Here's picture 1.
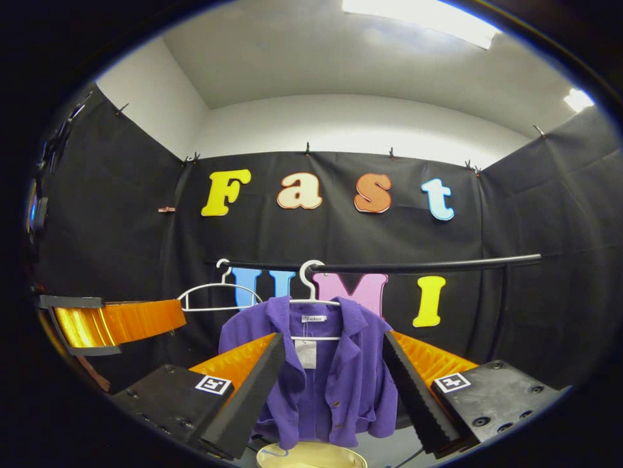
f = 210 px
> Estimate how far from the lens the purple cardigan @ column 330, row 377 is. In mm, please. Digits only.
339
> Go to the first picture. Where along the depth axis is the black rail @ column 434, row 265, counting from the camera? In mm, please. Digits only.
278
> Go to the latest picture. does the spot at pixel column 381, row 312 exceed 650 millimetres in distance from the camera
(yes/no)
yes
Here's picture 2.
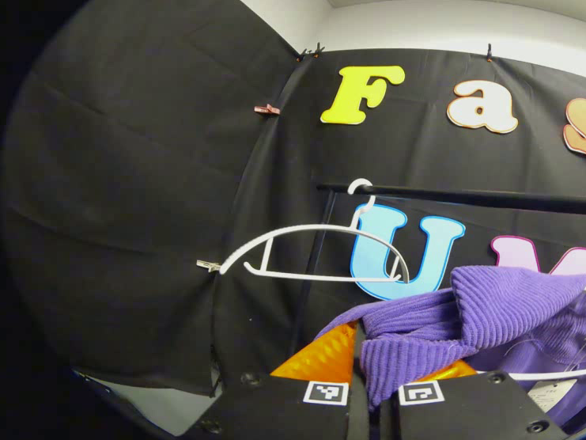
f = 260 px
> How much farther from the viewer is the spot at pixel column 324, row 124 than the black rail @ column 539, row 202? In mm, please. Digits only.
751
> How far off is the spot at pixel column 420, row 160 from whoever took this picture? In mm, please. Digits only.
665
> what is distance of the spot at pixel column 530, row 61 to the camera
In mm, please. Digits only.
443
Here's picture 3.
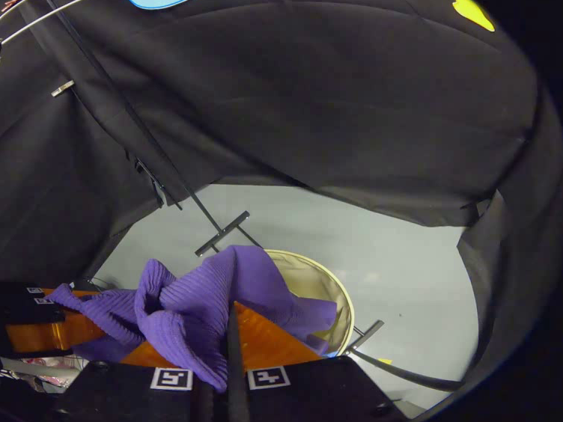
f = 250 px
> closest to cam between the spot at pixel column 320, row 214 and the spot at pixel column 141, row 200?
spot at pixel column 320, row 214
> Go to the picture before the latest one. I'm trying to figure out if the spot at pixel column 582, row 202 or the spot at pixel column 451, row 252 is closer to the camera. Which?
spot at pixel column 582, row 202
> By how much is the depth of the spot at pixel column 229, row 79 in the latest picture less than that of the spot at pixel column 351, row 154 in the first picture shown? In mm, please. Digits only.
553
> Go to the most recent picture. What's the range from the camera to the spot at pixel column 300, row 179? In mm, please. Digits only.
938
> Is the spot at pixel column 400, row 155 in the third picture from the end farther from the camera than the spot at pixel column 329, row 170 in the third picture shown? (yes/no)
yes
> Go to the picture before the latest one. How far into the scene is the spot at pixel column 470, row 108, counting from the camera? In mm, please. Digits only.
581
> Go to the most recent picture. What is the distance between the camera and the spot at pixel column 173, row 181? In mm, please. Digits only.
1034
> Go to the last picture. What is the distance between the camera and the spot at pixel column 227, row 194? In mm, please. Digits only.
1049
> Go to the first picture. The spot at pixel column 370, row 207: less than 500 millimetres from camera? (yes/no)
no
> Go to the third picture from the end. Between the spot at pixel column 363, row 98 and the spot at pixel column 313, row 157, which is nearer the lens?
spot at pixel column 313, row 157
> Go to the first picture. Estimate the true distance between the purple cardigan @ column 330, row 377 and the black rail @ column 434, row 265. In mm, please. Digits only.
336
